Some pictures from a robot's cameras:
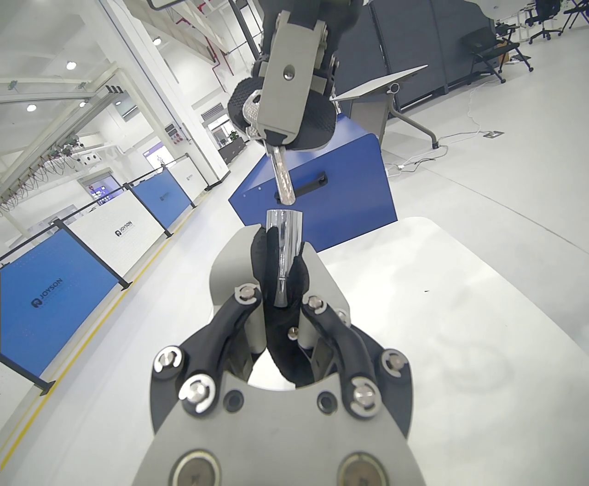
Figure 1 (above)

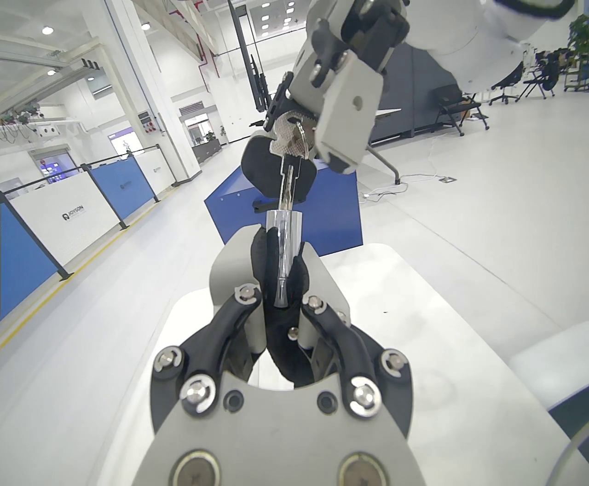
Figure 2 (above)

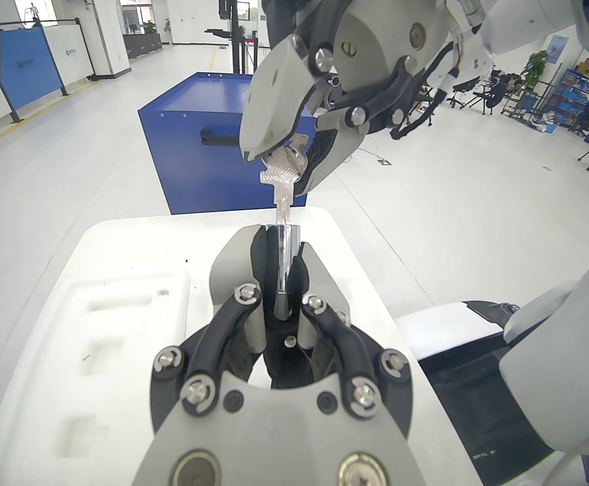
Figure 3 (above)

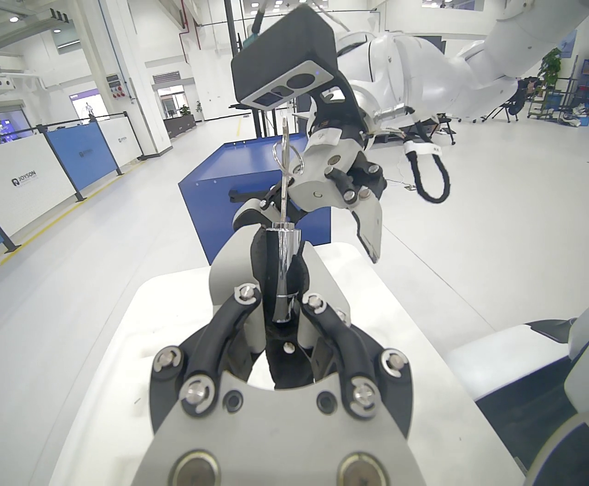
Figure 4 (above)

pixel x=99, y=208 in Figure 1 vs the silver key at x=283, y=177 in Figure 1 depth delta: 309 centimetres
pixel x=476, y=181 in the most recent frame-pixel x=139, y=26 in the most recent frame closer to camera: Pixel x=476, y=181 in the most recent frame
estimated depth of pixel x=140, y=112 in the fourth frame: 480 centimetres
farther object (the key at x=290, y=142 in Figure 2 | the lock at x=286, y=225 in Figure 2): The key
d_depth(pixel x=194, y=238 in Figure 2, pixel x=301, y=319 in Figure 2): 253 centimetres
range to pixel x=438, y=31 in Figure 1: 281 centimetres
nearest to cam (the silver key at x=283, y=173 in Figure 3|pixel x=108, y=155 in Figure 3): The silver key at x=283, y=173 in Figure 3
